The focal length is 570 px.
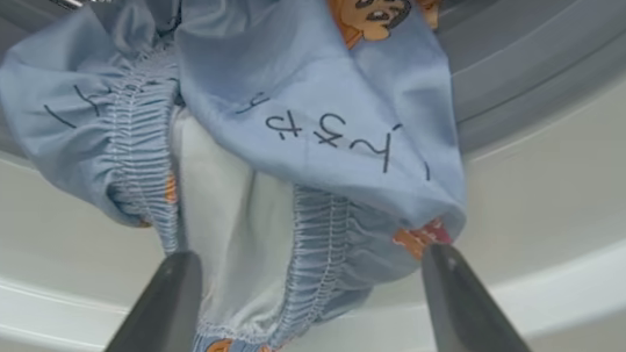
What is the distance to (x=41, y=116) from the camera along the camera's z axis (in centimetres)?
17.7

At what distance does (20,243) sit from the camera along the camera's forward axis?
240mm

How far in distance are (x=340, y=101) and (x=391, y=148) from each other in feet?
0.063

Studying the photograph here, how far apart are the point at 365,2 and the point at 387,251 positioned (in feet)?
0.264

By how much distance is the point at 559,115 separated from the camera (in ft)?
0.626

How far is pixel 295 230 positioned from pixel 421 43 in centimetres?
6.9

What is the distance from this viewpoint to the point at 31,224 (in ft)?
0.779

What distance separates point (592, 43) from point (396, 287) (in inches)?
4.78

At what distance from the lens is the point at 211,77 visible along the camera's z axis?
6.95 inches

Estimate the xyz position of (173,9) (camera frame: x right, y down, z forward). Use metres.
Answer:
(-0.051, -0.060, 0.210)

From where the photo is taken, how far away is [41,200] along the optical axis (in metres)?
0.233

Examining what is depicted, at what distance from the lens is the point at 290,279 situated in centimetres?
18.4

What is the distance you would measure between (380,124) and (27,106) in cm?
10.9

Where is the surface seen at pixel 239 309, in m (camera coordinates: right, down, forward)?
(-0.025, 0.046, 0.194)

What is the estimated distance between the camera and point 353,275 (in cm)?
19.0

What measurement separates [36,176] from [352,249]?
13.3cm

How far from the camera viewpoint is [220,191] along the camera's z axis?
0.176m

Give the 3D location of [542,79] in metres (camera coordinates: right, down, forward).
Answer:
(0.072, -0.030, 0.181)
